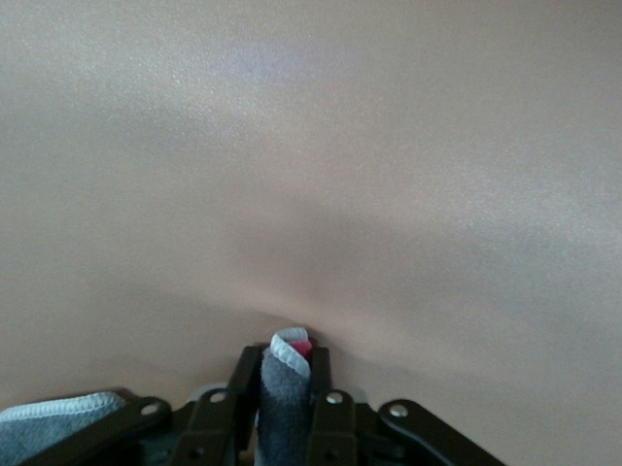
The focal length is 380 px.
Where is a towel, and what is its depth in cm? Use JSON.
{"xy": [284, 426], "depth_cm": 12.5}
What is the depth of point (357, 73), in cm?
14.3
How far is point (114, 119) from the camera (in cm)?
14.8
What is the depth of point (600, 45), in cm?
14.0
